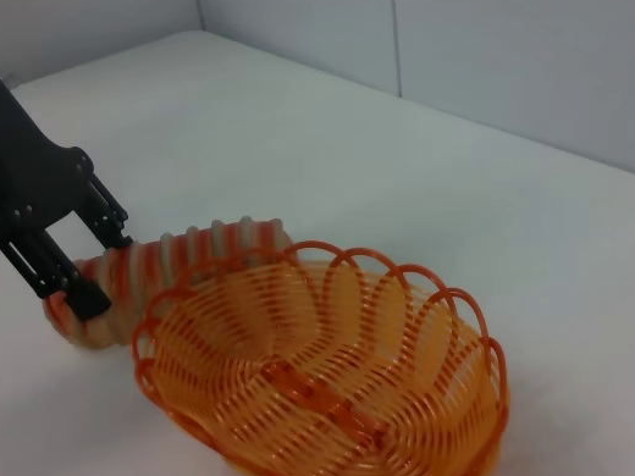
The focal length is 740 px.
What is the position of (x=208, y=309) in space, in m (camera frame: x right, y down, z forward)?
(-0.058, 0.038, 0.397)

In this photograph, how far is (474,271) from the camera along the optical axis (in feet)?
1.448

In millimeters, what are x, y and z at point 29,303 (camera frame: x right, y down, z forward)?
(-184, 42, 481)

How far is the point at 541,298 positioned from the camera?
0.412 m

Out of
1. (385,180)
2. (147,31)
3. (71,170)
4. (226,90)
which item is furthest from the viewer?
(147,31)

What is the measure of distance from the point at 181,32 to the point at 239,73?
211 millimetres

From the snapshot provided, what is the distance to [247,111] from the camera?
708 millimetres

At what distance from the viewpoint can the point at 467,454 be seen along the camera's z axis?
29.8 centimetres

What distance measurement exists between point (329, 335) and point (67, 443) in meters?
0.140

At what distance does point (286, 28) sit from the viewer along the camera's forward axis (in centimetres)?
79.8

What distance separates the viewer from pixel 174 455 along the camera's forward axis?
35.5 centimetres

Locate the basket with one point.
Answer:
(327,258)

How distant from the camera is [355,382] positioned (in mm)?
363

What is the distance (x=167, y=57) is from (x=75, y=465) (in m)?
0.627

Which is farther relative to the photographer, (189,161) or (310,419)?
(189,161)

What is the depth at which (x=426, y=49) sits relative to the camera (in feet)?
2.048

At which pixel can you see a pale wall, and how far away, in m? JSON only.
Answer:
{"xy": [511, 22], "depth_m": 0.537}

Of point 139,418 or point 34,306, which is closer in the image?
point 139,418

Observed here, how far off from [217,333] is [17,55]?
617 millimetres
